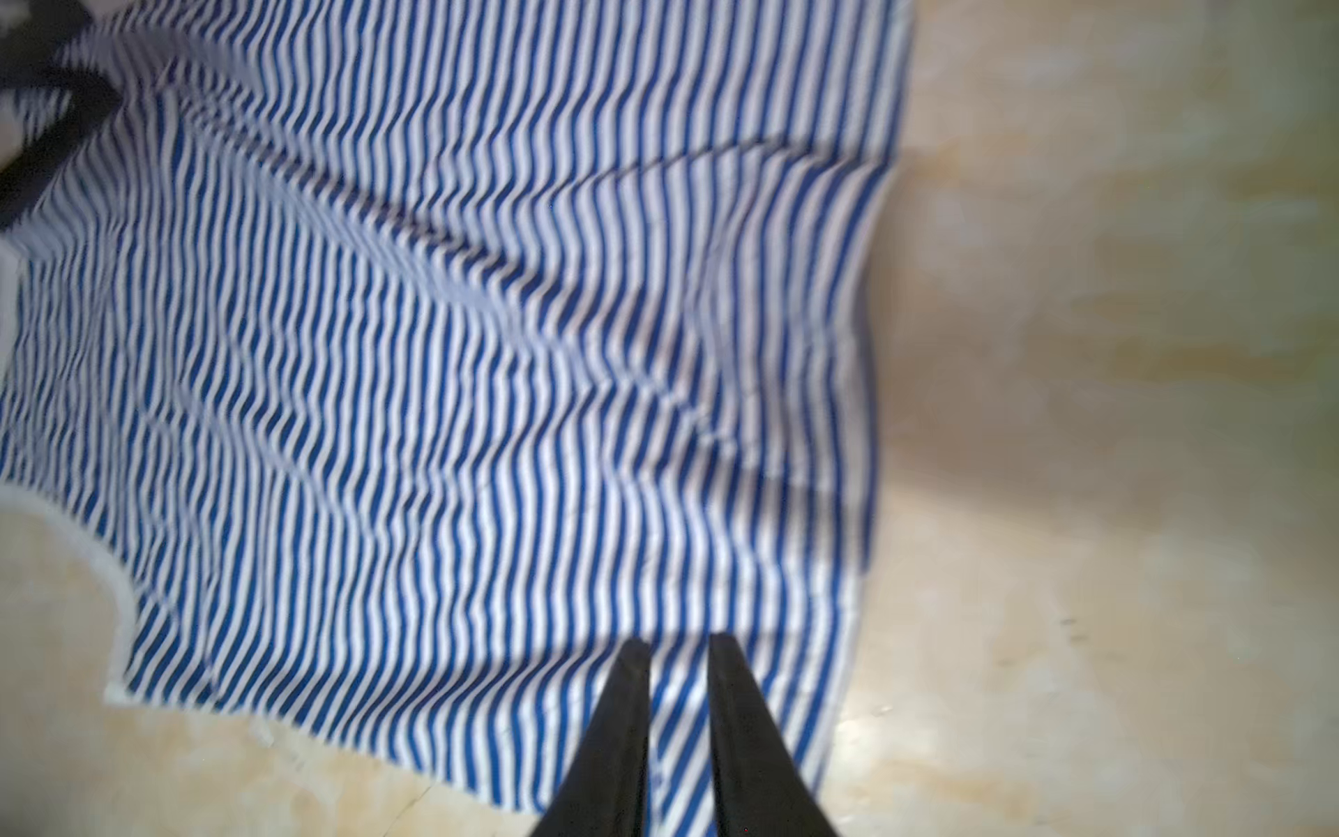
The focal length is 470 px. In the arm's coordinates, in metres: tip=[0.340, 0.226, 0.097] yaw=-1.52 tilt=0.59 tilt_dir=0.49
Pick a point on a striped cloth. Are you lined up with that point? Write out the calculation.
Striped cloth: pixel (439, 396)
Where the gripper would land: (733, 567)
Gap right in the picture ≈ -0.129 m
Gap up in the picture ≈ 0.063 m
Picture right, in the arm's axes = (cos(yaw), sin(yaw)) = (cos(-1.52), sin(-1.52)) = (0.051, -0.999)
Picture up, in the arm's axes = (-sin(yaw), cos(yaw)) = (0.999, 0.051)
Move = gap right × picture right + gap up × picture up = -0.129 × (0.051, -0.999) + 0.063 × (0.999, 0.051) = (0.056, 0.132) m
Goal = tip + move = (0.340, 0.226) + (0.056, 0.132) = (0.396, 0.358) m
Length of the move = √(0.056² + 0.132²) = 0.143 m
Lined up (within 0.02 m)? 0.143 ≥ 0.02, so no
